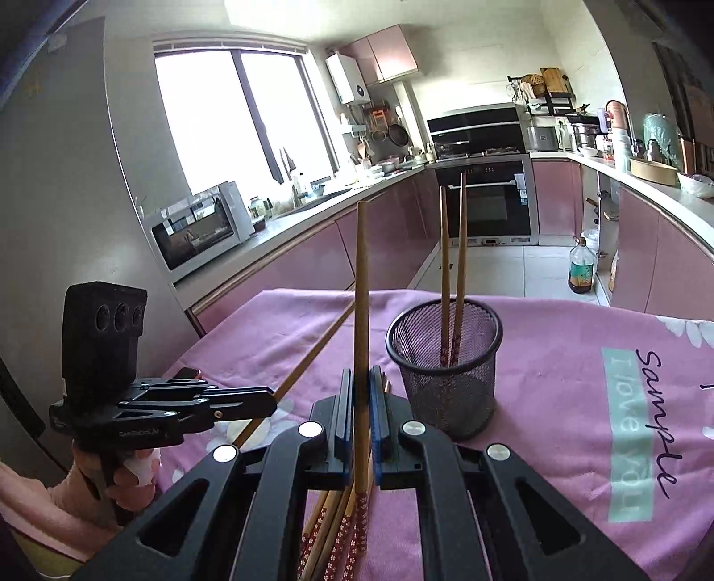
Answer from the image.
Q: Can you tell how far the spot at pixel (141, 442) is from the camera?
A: 10.4 cm.
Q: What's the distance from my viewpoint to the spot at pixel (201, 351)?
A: 47.5 cm.
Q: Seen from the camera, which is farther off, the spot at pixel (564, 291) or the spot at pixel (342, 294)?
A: The spot at pixel (564, 291).
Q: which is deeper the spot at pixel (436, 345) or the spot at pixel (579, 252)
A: The spot at pixel (579, 252).
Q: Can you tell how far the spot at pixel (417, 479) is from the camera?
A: 7.3 cm.
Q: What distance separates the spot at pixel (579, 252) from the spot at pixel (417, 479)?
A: 173.4 cm.
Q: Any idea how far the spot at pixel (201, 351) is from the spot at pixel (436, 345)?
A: 45.2 cm.
